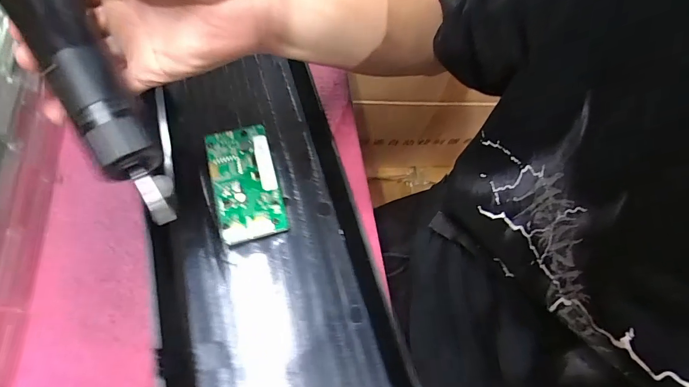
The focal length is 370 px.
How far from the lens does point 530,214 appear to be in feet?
1.116

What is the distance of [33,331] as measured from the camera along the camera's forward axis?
243mm

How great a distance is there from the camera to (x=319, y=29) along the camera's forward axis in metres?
0.228

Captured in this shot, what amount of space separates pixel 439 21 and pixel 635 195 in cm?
20.3

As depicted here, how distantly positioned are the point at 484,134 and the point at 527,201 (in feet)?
0.239

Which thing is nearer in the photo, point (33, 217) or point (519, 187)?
point (33, 217)

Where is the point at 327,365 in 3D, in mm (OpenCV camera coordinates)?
(-11, 113, 244)

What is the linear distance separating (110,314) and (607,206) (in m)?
0.344

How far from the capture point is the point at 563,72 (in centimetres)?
27.2

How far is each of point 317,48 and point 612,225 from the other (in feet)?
0.736

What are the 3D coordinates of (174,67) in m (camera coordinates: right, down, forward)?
(-0.096, -0.071, 0.210)

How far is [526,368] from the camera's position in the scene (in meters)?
0.347

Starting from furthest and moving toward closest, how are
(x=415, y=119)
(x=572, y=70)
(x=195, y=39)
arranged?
(x=415, y=119)
(x=572, y=70)
(x=195, y=39)

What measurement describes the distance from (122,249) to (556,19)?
347 mm

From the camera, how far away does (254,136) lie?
30.5 cm

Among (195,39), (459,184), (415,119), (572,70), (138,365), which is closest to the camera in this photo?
(195,39)

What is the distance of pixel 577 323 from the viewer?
0.930 feet

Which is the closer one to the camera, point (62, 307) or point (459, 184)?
point (62, 307)

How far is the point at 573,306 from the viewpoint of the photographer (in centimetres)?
28.8

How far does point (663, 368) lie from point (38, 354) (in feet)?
1.254

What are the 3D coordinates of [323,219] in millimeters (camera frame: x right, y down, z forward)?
(-16, 20, 285)

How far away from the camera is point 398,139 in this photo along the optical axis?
0.814 metres

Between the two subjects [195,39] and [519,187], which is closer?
[195,39]
